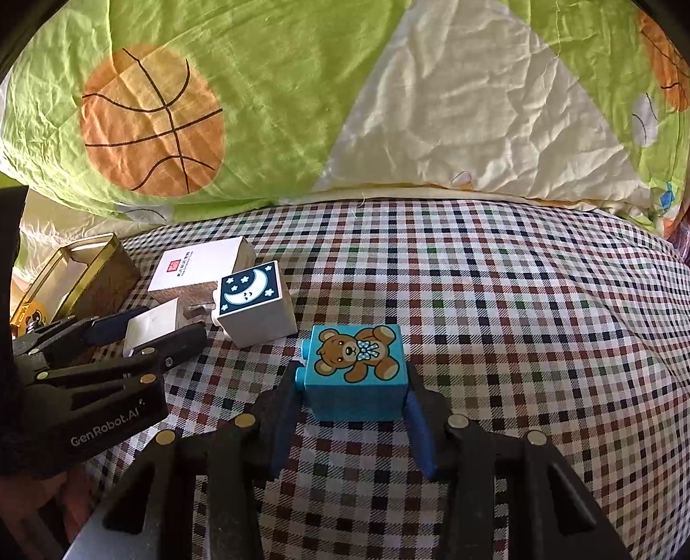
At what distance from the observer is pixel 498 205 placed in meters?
0.21

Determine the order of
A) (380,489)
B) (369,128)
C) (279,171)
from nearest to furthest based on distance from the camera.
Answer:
(380,489), (369,128), (279,171)

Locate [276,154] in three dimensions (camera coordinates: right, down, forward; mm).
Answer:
(-51, -95, 187)

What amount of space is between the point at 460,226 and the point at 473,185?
4.7 centimetres

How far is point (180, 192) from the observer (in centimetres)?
20.3

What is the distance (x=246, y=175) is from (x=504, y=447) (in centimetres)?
23.0

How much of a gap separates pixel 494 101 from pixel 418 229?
0.402 ft

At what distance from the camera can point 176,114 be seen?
0.494 ft

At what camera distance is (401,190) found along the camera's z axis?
0.22 meters

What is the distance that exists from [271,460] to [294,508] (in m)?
0.06

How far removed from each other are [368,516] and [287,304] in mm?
109

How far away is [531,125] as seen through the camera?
15.7cm

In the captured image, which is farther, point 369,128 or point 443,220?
point 443,220

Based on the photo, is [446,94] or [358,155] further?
[358,155]

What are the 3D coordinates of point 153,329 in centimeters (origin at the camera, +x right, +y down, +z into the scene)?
(-11.9, 2.9, 13.8)

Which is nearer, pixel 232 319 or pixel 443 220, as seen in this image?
pixel 232 319

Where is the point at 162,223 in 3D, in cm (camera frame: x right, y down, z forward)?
(-20.8, -6.8, 26.0)

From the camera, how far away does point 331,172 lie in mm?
203

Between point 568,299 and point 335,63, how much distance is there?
0.720 feet

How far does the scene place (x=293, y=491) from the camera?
0.303ft

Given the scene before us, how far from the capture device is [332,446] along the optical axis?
0.346 ft

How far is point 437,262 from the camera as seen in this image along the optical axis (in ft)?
0.58

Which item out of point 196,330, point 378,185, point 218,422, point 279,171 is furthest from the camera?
point 378,185
